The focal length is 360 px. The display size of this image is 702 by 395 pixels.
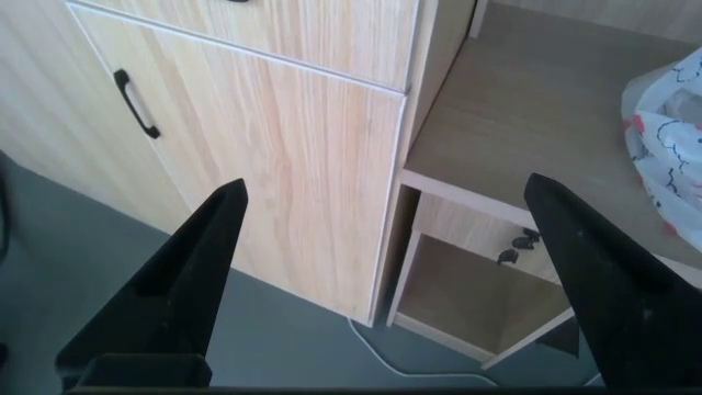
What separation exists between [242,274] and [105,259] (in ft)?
1.419

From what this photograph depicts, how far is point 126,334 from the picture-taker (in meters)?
0.072

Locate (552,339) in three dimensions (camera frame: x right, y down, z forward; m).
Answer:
(0.575, 0.389, 1.039)

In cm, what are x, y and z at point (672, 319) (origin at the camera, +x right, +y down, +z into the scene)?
(6.3, 2.3, 7.1)

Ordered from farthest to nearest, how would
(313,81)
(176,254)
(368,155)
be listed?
(368,155), (313,81), (176,254)

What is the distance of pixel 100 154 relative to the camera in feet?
2.653

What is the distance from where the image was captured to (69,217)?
1.180 metres

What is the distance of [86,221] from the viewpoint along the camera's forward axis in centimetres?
117.7

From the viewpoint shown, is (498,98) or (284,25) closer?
(284,25)

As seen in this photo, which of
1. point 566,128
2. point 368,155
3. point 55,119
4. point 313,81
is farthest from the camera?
point 55,119

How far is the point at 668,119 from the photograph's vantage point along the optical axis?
392 mm

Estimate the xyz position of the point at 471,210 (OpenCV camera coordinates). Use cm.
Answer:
(15.6, 0.7, 47.7)

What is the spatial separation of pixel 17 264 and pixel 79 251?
0.571 feet

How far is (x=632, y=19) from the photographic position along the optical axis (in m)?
0.633

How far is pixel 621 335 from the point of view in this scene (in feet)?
0.275

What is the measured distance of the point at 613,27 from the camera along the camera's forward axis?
25.81 inches

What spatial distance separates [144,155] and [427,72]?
592 millimetres

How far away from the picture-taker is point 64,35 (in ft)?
1.664

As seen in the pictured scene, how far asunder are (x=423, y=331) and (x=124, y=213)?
38.07 inches

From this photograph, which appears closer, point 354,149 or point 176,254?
point 176,254

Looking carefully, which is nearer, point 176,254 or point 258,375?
point 176,254

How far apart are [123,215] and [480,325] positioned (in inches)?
45.49

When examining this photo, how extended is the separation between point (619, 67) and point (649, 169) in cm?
26.2
